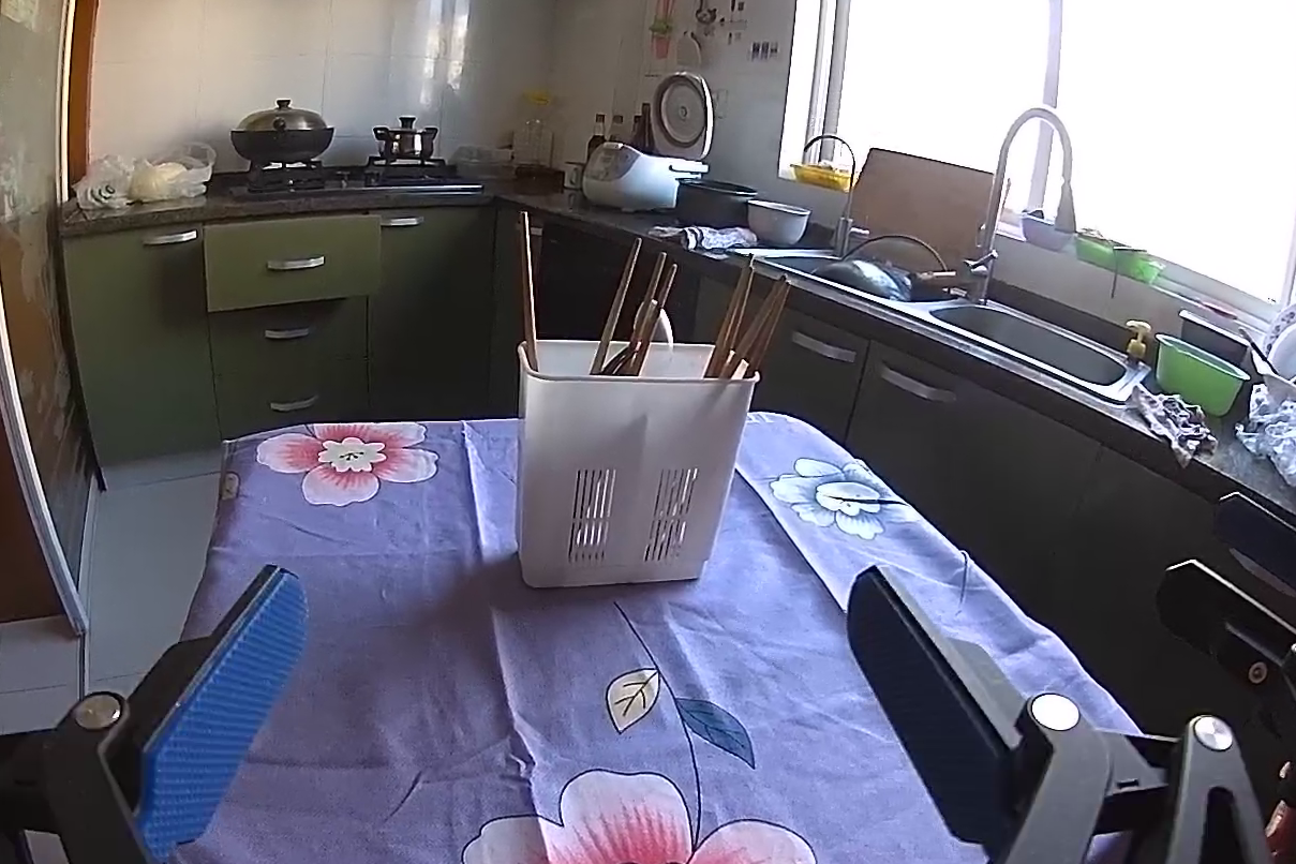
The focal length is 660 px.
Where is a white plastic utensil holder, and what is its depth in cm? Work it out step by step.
Position in the image: (630, 467)
Edges: (519, 462), (735, 464)
Size in pixels = sqrt((735 - 519)**2 + (464 - 462)**2) = 216 px
Physical size ~ 13.8 cm
Distance = focal length * physical size / size in pixels = 660 * 13.8 / 216 = 42.2 cm
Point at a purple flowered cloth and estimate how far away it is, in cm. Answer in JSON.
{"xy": [582, 762], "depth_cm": 30.4}
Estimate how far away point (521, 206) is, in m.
1.802
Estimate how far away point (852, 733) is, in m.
0.322
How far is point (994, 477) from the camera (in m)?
0.786
